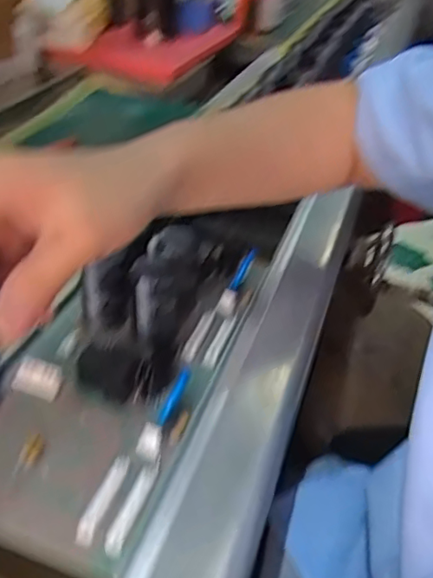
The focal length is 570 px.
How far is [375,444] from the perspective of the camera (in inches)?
21.12

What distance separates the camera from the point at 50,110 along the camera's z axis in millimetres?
641

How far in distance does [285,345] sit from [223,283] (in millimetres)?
77

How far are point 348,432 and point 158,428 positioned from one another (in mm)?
295

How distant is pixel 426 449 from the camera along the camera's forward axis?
0.26 metres

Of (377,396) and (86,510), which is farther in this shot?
(377,396)

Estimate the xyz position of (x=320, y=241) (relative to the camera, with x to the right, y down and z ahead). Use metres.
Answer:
(0.083, -0.038, 0.450)

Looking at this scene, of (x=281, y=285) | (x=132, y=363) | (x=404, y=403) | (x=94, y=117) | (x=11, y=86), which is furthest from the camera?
(x=404, y=403)

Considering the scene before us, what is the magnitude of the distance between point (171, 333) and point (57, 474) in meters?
0.12

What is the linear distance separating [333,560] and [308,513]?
3.9 cm

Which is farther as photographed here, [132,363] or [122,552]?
[132,363]

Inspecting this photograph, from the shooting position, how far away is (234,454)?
302mm

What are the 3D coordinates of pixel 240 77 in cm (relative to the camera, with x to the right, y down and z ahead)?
(3.4, -30.4, 80.3)

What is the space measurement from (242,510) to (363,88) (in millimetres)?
274

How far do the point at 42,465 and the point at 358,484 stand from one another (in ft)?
0.80

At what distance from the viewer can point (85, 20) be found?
76.6 cm

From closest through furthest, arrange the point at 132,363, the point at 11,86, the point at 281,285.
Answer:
the point at 132,363 → the point at 281,285 → the point at 11,86

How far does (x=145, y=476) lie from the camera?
0.954 feet

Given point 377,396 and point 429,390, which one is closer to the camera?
point 429,390

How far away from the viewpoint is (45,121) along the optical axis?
630 mm

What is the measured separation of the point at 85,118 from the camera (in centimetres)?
62.1

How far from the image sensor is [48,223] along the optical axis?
230 mm

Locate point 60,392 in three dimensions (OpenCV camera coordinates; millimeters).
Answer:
(-90, 60, 329)
